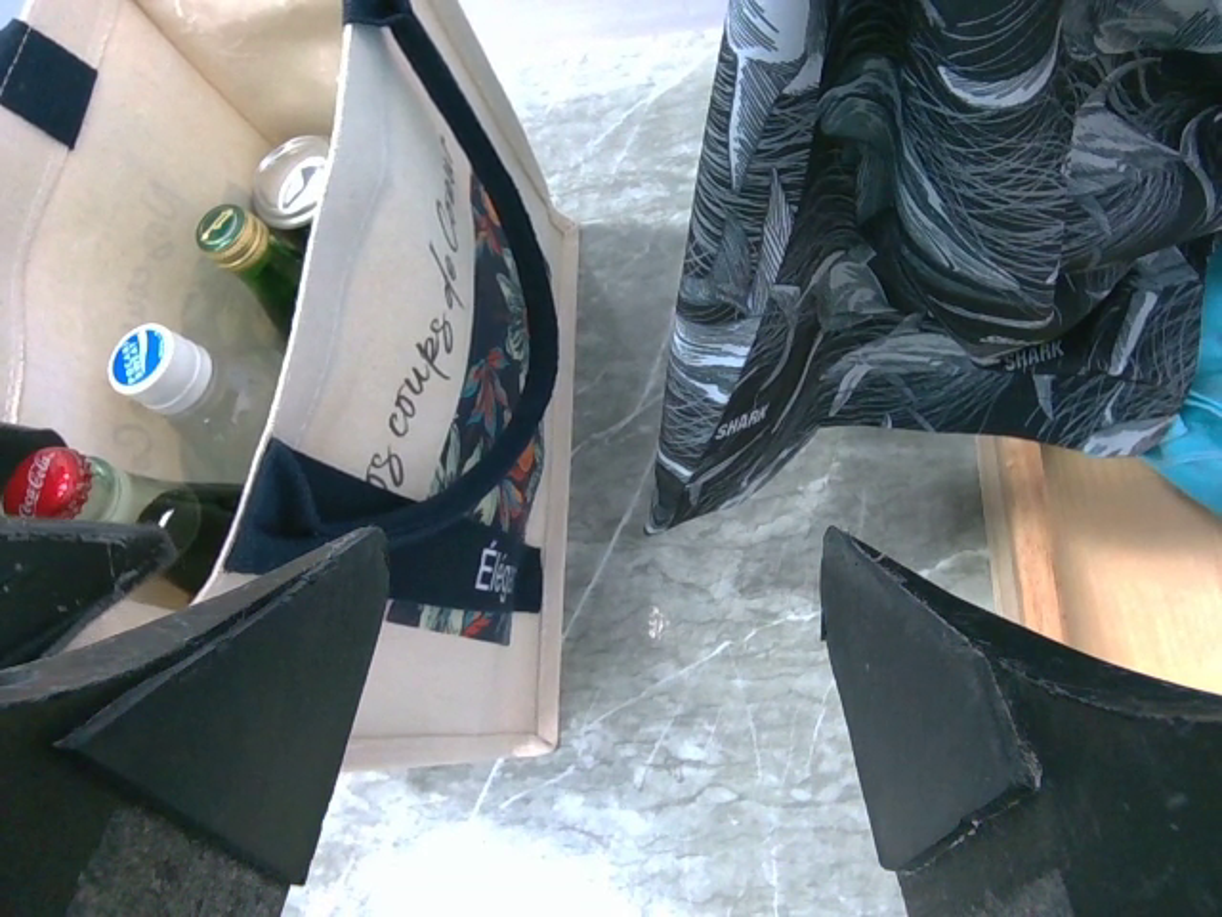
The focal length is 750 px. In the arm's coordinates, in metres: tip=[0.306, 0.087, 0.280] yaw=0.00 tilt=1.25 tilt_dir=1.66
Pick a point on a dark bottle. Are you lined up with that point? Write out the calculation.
Dark bottle: pixel (231, 234)
Where the gripper would land if lowered vertically: (747, 667)
Offset right in the image ≈ -0.195 m
Offset up in the image ≈ 0.169 m
Image right, in the arm's axes = (cos(yaw), sin(yaw)) = (cos(0.00), sin(0.00)) = (1.000, 0.000)
Image up, in the arm's axes = (-sin(yaw), cos(yaw)) = (0.000, 1.000)
Move = offset right × image right + offset up × image up = -0.195 × (1.000, 0.000) + 0.169 × (0.000, 1.000) = (-0.195, 0.169) m
New position = tip + move = (0.306, 0.087) + (-0.195, 0.169) = (0.111, 0.256) m
Distance to move = √((-0.195)² + 0.169²) = 0.258 m
Lined up (within 0.02 m)? 0.258 ≥ 0.02, so no
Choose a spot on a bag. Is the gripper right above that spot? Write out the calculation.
Bag: pixel (422, 411)
Where the gripper would land if lowered vertically: (747, 667)
Offset right in the image ≈ -0.098 m
Offset up in the image ≈ 0.079 m
Image right, in the arm's axes = (cos(yaw), sin(yaw)) = (cos(0.00), sin(0.00)) = (1.000, 0.000)
Image up, in the arm's axes = (-sin(yaw), cos(yaw)) = (0.000, 1.000)
Move = offset right × image right + offset up × image up = -0.098 × (1.000, 0.000) + 0.079 × (0.000, 1.000) = (-0.098, 0.079) m
New position = tip + move = (0.306, 0.087) + (-0.098, 0.079) = (0.208, 0.166) m
Distance to move = √((-0.098)² + 0.079²) = 0.126 m
Lined up (within 0.02 m)? 0.126 ≥ 0.02, so no
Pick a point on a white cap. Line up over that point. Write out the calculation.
White cap: pixel (159, 367)
Where the gripper would land if lowered vertically: (747, 667)
Offset right in the image ≈ -0.193 m
Offset up in the image ≈ 0.093 m
Image right, in the arm's axes = (cos(yaw), sin(yaw)) = (cos(0.00), sin(0.00)) = (1.000, 0.000)
Image up, in the arm's axes = (-sin(yaw), cos(yaw)) = (0.000, 1.000)
Move = offset right × image right + offset up × image up = -0.193 × (1.000, 0.000) + 0.093 × (0.000, 1.000) = (-0.193, 0.093) m
New position = tip + move = (0.306, 0.087) + (-0.193, 0.093) = (0.113, 0.180) m
Distance to move = √((-0.193)² + 0.093²) = 0.214 m
Lined up before moving (within 0.02 m)? 0.214 ≥ 0.02, so no
